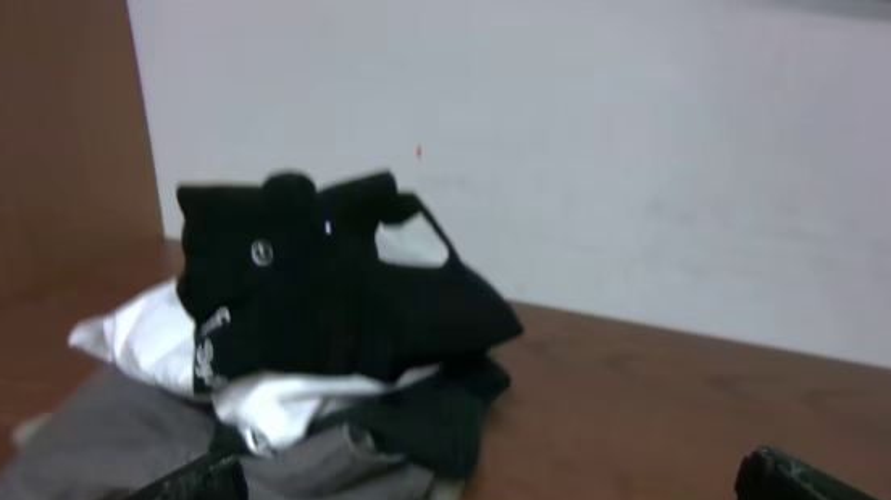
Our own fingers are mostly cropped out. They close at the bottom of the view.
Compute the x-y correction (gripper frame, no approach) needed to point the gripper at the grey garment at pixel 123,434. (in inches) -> Left by 8.4 inches and down by 5.3 inches.
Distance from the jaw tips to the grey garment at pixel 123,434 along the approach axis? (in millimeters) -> About 161 millimeters.
